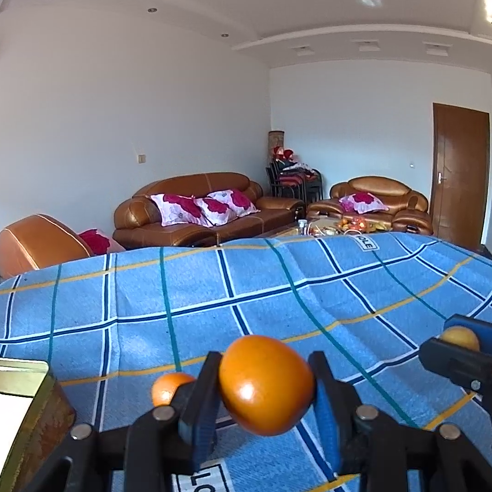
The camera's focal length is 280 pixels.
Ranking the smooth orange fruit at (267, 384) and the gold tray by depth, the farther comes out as the gold tray.
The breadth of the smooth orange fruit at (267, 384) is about 1.4 in.
